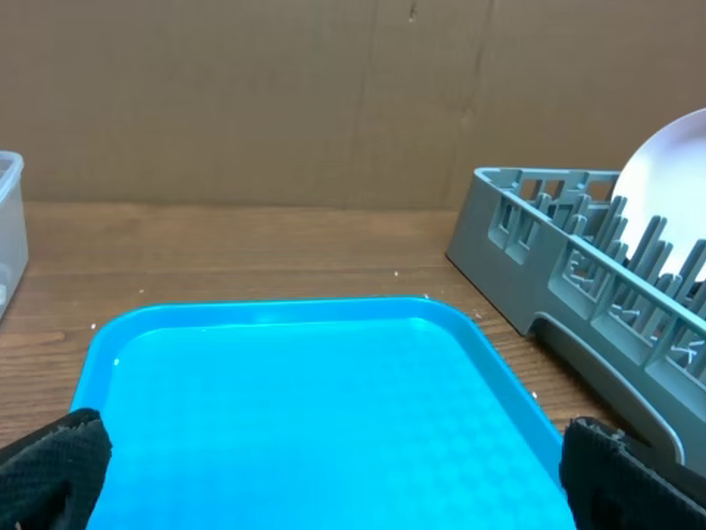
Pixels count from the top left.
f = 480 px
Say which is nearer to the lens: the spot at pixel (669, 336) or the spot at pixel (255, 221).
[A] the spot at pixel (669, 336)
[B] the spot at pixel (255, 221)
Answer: A
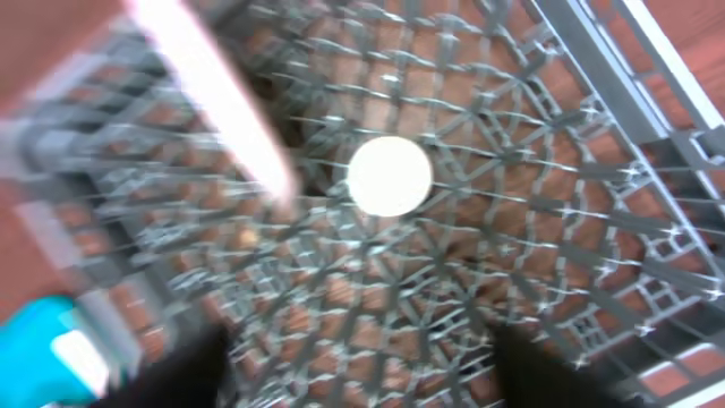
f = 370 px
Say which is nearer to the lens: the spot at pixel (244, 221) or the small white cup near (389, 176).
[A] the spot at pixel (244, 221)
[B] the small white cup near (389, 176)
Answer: B
